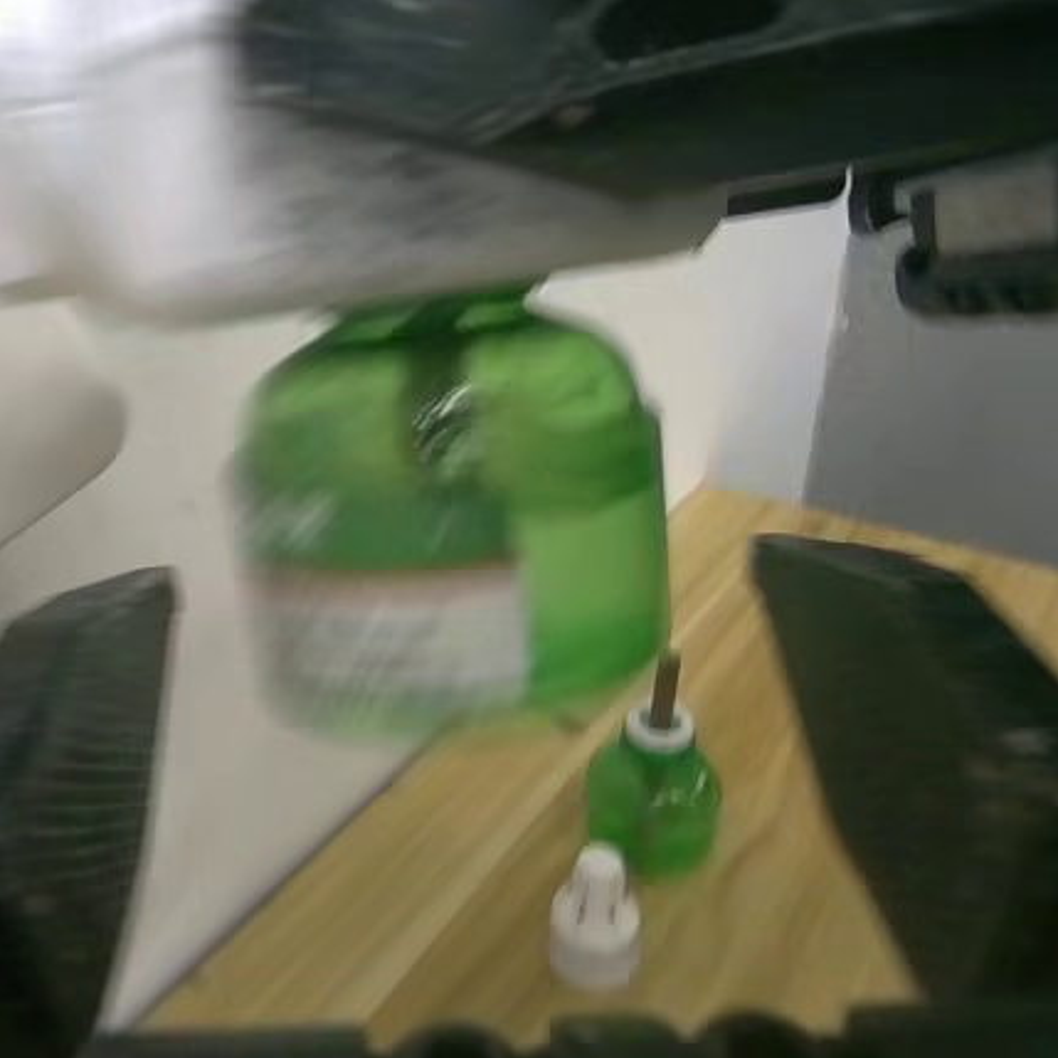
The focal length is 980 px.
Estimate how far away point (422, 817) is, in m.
0.38
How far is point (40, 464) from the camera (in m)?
0.15
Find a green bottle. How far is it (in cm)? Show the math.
Location: (652, 790)
Edge pixels: (647, 708), (658, 875)
Size in pixels = sqrt((658 - 647)^2 + (875 - 708)^2) = 167 px
Physical size ≈ 5.9 cm
Depth = focal length * physical size / size in pixels = 980 * 5.9 / 167 = 34.6 cm
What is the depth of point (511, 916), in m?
0.34
